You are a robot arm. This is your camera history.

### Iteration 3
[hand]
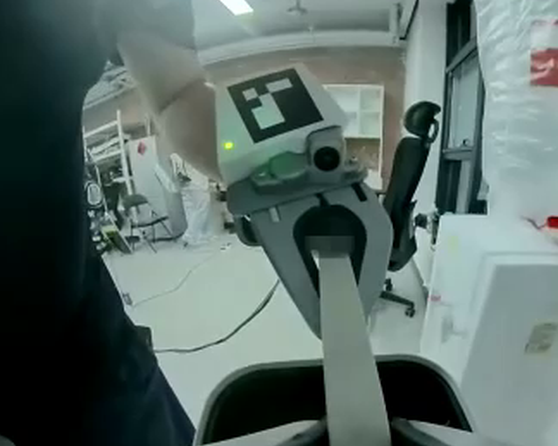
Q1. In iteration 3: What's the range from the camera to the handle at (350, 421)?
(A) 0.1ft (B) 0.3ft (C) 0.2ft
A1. B


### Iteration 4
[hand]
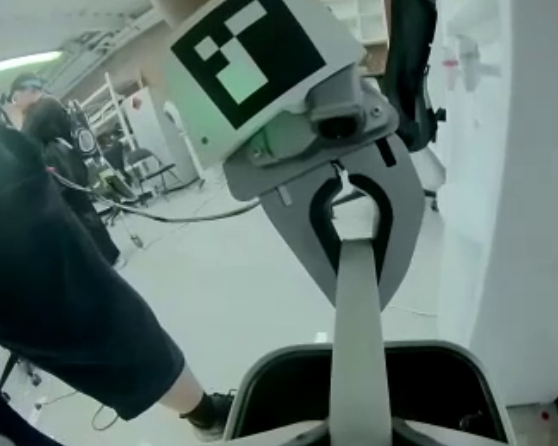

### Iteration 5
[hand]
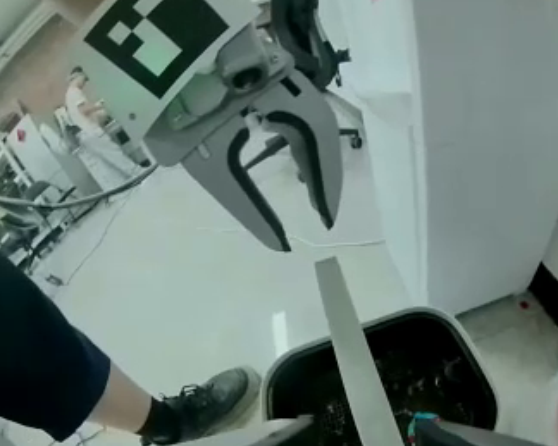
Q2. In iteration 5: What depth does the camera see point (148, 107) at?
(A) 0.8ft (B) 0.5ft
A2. B

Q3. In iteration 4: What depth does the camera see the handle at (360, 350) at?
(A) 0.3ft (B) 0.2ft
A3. A

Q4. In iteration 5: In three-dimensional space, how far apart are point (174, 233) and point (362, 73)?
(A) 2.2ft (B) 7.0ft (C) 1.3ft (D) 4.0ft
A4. D

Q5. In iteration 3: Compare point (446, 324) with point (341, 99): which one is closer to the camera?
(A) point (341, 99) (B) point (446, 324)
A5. B

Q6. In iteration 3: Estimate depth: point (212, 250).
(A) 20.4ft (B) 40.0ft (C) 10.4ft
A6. C

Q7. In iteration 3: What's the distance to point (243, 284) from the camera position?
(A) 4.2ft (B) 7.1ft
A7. B

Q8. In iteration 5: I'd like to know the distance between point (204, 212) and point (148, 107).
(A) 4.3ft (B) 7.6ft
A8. A

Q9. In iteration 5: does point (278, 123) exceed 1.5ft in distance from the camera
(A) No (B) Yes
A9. A

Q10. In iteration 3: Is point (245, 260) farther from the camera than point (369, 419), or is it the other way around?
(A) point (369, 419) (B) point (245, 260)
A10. B

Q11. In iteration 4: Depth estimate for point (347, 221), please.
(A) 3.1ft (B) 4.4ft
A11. B

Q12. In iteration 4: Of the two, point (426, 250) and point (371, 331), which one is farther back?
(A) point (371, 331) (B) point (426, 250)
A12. B

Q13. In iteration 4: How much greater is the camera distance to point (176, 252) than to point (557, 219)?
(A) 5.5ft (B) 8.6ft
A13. A

